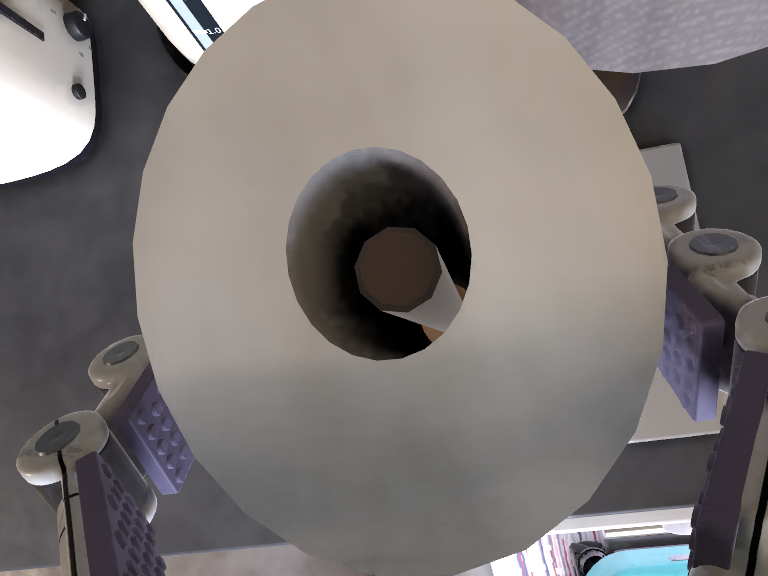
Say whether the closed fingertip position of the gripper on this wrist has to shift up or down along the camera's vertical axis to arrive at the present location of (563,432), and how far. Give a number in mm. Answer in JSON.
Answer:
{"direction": "down", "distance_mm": 33}

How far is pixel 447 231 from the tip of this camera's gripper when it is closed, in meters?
0.02

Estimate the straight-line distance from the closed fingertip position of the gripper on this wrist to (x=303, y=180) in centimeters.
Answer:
5.2

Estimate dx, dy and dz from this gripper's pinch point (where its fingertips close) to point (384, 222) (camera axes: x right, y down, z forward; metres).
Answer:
(-0.006, -0.010, 0.006)

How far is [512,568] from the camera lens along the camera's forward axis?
3.981 ft

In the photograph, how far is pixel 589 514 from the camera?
39.1 cm

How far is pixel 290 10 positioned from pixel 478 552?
10.6 centimetres

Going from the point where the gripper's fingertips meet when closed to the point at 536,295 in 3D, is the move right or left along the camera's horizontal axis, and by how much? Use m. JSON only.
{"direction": "right", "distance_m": 0.020}

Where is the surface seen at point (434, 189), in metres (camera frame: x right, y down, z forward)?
(0.011, -0.021, 0.114)

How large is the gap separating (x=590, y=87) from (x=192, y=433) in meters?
0.10

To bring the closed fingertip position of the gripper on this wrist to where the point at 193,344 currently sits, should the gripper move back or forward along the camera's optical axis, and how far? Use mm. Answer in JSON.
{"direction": "back", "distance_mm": 46}

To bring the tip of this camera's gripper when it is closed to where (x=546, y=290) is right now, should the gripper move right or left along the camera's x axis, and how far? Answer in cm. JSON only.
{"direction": "right", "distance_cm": 2.2}

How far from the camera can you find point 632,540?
43.05 inches

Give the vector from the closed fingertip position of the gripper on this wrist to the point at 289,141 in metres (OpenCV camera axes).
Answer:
(-0.024, -0.020, -0.045)

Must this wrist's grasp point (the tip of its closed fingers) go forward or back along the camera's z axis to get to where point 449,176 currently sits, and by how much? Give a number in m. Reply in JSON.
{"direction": "back", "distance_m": 0.051}

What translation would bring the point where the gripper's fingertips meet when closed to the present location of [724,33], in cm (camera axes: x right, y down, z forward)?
(10.3, -7.3, 2.3)

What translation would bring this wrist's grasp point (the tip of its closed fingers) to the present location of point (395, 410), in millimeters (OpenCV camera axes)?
(-4, 30, -54)

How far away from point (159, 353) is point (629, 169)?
92 millimetres

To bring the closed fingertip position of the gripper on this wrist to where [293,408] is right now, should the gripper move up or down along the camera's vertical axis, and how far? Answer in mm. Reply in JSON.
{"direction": "down", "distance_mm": 30}

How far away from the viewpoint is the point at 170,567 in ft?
4.47
